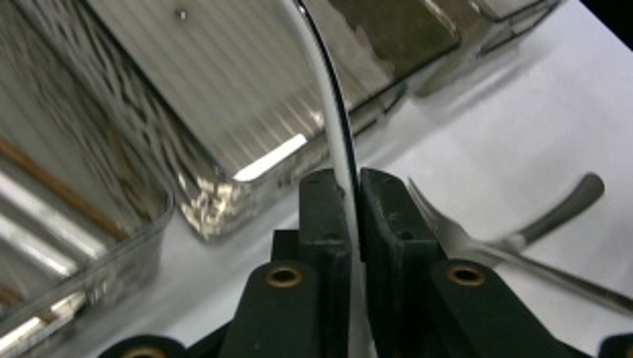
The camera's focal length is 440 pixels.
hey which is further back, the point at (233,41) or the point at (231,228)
point at (233,41)

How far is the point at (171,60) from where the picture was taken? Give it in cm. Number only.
25.1

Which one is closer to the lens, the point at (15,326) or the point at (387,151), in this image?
point at (15,326)

